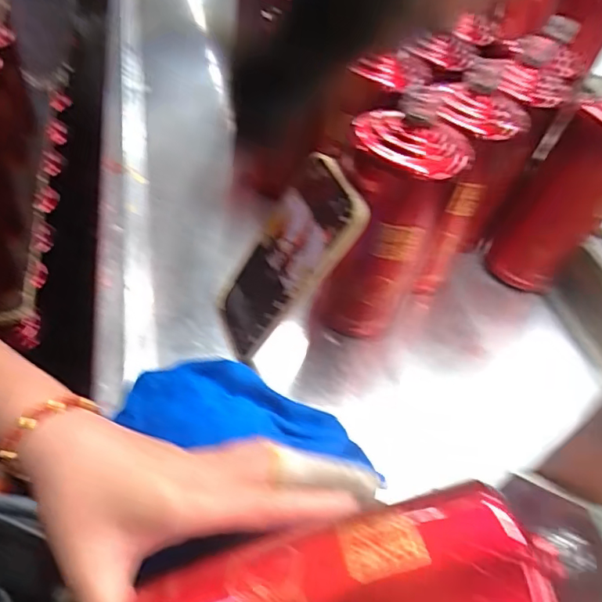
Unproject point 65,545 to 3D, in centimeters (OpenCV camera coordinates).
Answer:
(-10.7, 11.1, 23.0)

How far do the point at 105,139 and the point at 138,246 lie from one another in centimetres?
18.1

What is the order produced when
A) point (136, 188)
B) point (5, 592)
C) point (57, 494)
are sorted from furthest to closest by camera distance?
1. point (136, 188)
2. point (5, 592)
3. point (57, 494)

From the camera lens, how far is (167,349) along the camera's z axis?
420 mm

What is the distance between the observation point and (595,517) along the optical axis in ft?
0.759

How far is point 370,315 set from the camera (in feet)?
1.430

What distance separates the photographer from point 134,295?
0.452m

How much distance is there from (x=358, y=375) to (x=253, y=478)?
0.580 ft

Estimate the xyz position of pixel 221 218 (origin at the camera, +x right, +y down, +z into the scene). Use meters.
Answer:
(-0.083, -0.085, 0.541)

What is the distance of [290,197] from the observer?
1.316 ft

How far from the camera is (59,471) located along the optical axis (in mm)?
243

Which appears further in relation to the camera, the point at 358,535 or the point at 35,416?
the point at 35,416

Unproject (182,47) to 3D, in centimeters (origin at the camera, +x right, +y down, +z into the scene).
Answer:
(-25.7, -54.9, 114.6)

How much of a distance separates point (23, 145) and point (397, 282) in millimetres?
641

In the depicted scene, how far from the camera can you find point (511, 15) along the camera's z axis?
75.5 centimetres

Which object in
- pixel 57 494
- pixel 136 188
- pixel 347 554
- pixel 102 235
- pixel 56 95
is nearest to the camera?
pixel 347 554

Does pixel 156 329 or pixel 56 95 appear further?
pixel 56 95

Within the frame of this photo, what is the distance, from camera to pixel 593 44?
26.64 inches

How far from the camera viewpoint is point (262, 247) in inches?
16.65

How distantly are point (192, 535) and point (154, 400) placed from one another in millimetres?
133

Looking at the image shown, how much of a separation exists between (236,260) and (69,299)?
2.147 feet

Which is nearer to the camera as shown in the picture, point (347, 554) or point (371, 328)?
point (347, 554)
